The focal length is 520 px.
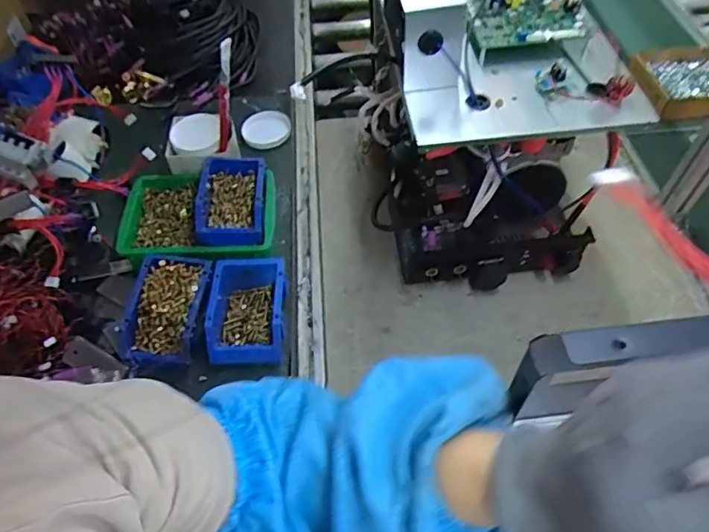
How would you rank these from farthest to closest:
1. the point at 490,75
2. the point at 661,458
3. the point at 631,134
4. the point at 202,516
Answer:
the point at 631,134, the point at 490,75, the point at 202,516, the point at 661,458

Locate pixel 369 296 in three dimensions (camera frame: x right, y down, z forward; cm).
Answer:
(2.4, 5.1, 85.8)

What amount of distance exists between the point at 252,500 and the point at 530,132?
0.518 meters

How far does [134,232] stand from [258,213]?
0.718 ft

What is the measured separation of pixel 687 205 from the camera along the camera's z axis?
0.887m

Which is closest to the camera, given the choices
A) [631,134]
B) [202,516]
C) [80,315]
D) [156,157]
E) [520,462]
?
[520,462]

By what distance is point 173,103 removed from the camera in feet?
3.677

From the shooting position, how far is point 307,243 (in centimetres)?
95.1

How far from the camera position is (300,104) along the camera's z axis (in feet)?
3.964

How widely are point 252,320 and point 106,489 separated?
22.97 inches

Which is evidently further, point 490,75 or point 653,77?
point 653,77

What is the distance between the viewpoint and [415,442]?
27.0 centimetres

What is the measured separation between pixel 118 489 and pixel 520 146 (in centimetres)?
61.4

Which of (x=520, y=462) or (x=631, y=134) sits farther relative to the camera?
(x=631, y=134)

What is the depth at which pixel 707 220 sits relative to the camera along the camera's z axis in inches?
37.14

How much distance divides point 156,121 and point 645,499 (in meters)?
1.079

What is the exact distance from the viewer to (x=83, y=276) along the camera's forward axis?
2.781 feet

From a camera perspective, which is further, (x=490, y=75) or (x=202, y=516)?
(x=490, y=75)

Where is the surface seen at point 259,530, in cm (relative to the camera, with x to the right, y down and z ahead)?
(-5.5, 15.3, 29.9)

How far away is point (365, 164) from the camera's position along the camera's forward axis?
1079mm

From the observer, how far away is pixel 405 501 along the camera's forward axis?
25.8 cm

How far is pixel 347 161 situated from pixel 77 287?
561 millimetres

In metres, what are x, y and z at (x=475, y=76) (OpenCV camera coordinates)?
(0.164, -0.256, 0.698)
